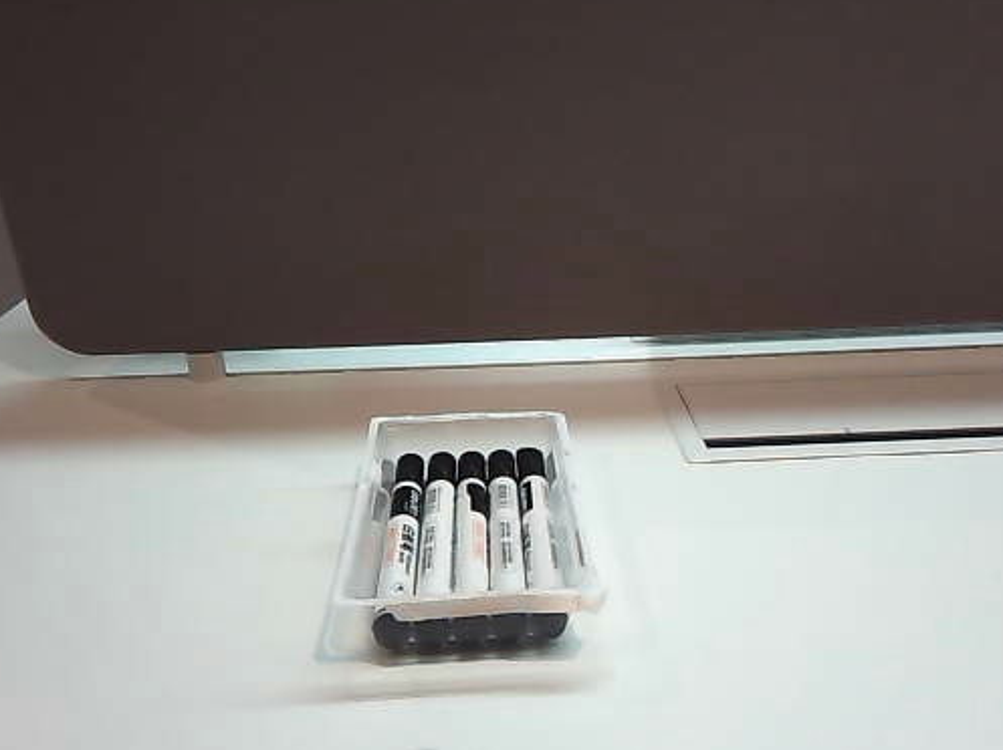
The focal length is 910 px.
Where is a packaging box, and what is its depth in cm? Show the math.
Location: (352, 571)
Opposite edges: (344, 539), (584, 532)
Apparent size = sqrt((584 - 344)^2 + (539 - 532)^2) = 240 px
Real size: about 10.4 cm
Depth = focal length * real size / apparent size = 910 * 10.4 / 240 = 39.4 cm
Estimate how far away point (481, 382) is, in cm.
61.3
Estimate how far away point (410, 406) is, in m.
0.58
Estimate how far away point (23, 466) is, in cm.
51.4
